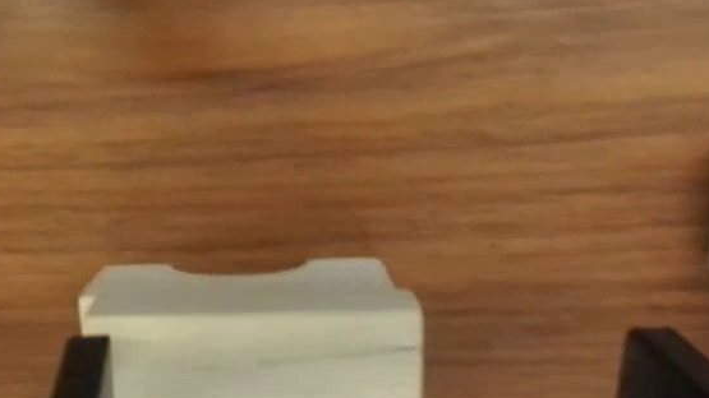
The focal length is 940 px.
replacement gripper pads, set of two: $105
### What distance separates point (161,253) from the camera (cm)?
From the viewpoint of this photo, point (161,253) is 20.6 centimeters away.

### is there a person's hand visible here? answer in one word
no

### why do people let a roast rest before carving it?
resting helps the meat keep more of its juices when it's cut.

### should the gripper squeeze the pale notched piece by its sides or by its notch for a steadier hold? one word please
sides

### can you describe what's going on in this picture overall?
a pale, blocky piece with a shallow dip along its top edge sits on a brown surface with wood grain. dark gripper fingertips show at the bottom left and bottom right, and there's a dark blur at the right edge. the picture is a bit soft and close up.

### I want to know how far point (533,257) is from the camera. Measure in cm.
Along the camera's viewing axis, point (533,257) is 21.1 centimeters out.

### Depth-wise, which is further back, the rectangle at (270,394) or point (447,315)?
Between the rectangle at (270,394) and point (447,315), the object deeper in the scene is point (447,315).

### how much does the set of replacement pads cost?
the set costs $105.

